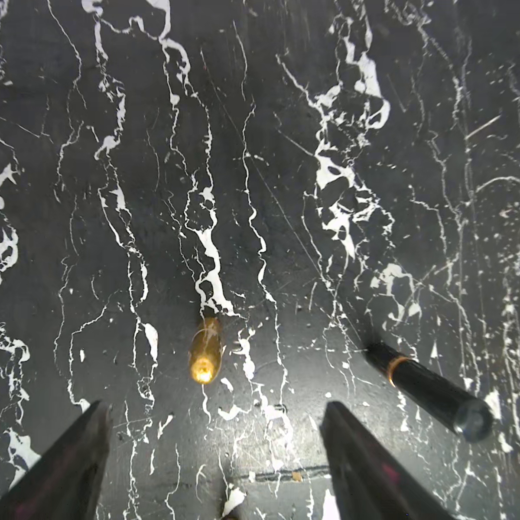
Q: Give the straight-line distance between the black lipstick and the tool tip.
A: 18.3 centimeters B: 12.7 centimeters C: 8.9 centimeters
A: B
